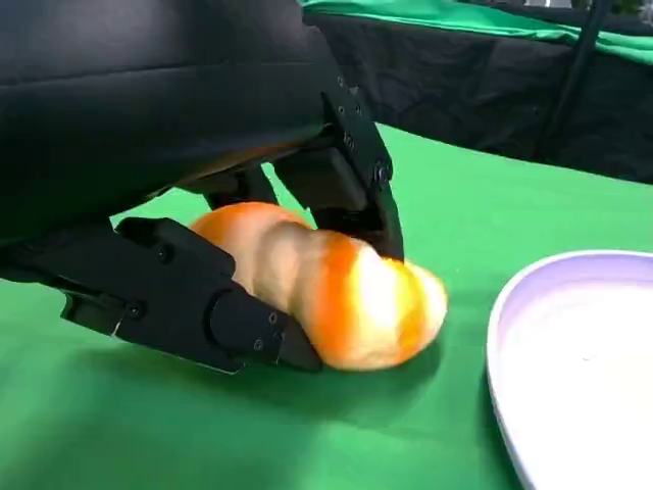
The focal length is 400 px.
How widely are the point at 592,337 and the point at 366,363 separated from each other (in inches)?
4.30

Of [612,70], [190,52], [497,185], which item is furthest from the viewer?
[612,70]

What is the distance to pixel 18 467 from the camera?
11.3cm

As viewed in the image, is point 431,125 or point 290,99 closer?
point 290,99

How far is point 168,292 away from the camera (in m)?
0.09

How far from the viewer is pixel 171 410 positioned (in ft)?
0.43

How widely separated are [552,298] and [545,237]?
0.280 ft

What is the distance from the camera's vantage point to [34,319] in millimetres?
161

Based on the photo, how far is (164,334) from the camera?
3.37 inches

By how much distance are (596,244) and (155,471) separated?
0.876 feet

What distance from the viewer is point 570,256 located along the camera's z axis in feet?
0.60

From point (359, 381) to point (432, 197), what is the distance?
0.18m

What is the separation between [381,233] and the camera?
0.14 meters

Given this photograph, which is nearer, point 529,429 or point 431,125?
point 529,429

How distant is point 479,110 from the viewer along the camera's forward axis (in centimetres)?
70.3

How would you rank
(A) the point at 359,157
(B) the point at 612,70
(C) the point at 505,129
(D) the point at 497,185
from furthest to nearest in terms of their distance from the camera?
(C) the point at 505,129 → (B) the point at 612,70 → (D) the point at 497,185 → (A) the point at 359,157

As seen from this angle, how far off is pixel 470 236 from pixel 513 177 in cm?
12.9

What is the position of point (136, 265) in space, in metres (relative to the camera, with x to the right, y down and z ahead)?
(-0.039, 0.004, 0.081)

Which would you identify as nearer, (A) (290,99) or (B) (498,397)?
(A) (290,99)

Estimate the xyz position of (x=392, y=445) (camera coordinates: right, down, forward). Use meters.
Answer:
(0.019, 0.064, 0.127)

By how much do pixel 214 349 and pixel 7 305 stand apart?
12.9 cm

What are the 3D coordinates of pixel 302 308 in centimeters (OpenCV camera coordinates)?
(-0.9, 1.9, 12.5)

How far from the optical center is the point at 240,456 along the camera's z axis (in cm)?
12.0
